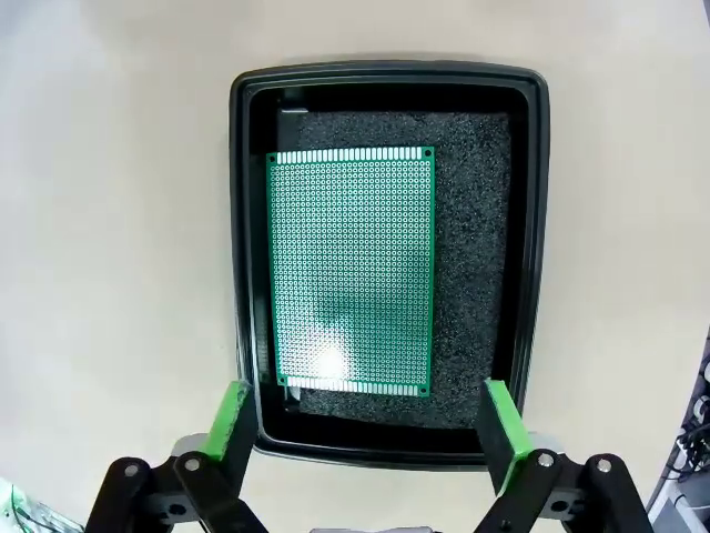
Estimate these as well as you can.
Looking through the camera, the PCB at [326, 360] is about 19.4 cm away.
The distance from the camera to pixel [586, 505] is 7.9 cm.
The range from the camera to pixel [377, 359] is 19.1 cm.
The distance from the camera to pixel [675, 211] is 16.3 cm.
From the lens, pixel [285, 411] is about 20.7 cm away.
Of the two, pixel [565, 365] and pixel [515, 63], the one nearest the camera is pixel [515, 63].
